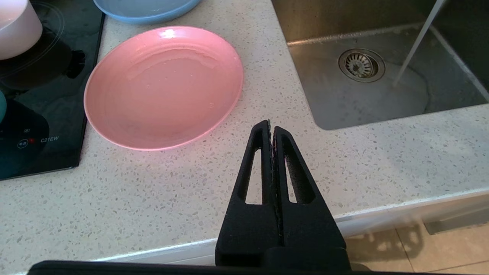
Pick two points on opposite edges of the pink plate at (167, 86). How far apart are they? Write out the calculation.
True size ≈ 20.5 cm
Endpoints: (87, 117), (240, 59)
Apparent size = √((240 - 87)² + (117 - 59)²) = 164 px
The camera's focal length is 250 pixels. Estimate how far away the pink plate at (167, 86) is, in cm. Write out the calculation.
Distance from the camera = focal length × true size / apparent size = 250 × 20.5 / 164 = 31.2 cm
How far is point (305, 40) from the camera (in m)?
0.679
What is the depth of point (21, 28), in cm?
36.5
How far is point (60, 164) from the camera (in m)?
0.295
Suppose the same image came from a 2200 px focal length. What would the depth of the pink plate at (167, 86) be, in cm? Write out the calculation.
Distance from the camera = focal length × true size / apparent size = 2200 × 20.5 / 164 = 275.0 cm
